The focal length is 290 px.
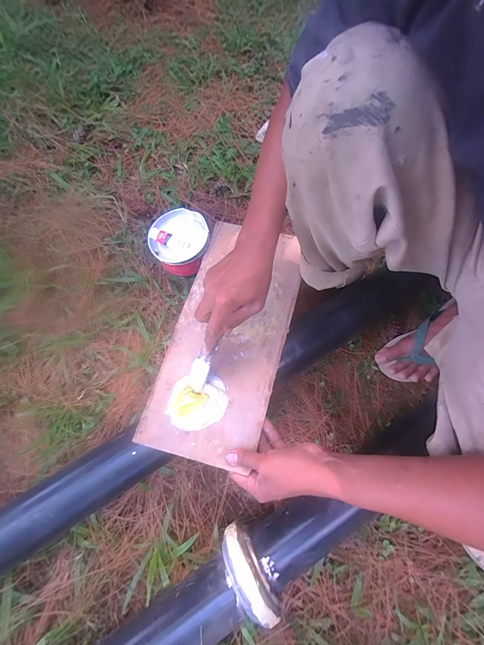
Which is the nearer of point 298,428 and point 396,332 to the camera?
point 298,428

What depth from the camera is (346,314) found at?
55.8 centimetres

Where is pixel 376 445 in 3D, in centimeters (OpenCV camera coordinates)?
(24.3, 22.2, 51.7)

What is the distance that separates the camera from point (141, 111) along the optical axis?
32.19 inches

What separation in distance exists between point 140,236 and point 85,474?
0.507 metres

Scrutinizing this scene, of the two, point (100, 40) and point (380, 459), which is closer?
point (380, 459)

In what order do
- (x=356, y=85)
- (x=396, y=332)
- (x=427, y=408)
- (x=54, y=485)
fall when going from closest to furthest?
(x=356, y=85) → (x=54, y=485) → (x=427, y=408) → (x=396, y=332)

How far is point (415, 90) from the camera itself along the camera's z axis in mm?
216

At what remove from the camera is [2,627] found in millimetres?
454

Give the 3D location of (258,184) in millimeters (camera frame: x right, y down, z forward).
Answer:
(23, -193, 404)

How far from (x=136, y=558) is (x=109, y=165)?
2.909ft

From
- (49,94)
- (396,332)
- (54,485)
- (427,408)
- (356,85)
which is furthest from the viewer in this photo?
(49,94)

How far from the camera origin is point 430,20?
188 mm

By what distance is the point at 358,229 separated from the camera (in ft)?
1.034

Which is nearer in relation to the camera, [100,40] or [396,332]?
[396,332]

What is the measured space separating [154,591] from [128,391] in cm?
32.7

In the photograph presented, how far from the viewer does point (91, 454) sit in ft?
1.567

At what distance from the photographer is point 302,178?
29.3 cm

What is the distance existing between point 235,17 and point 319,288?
1023 mm

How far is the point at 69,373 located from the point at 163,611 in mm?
441

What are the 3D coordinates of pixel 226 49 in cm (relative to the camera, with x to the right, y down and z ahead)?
(-4.8, -83.5, 87.8)

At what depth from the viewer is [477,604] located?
1.610 ft

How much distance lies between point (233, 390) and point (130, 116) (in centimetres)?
82.7
